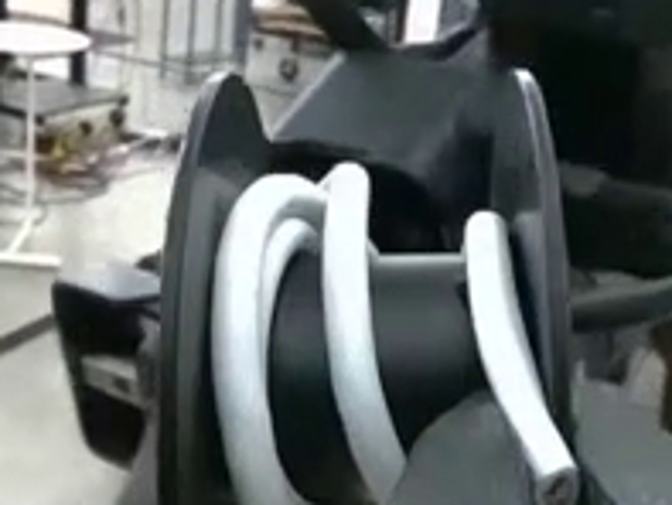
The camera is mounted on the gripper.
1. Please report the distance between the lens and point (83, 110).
It's about 14 feet away.
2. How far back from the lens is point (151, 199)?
Point (151, 199) sits about 14 feet away.
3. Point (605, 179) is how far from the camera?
About 1 foot.
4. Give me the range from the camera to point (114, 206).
Depth: 13 feet.
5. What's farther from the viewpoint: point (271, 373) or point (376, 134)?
point (376, 134)
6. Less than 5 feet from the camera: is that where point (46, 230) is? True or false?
false
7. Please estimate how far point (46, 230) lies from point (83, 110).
Straight line: 2 feet.
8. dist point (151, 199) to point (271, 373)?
Estimated: 14 feet.
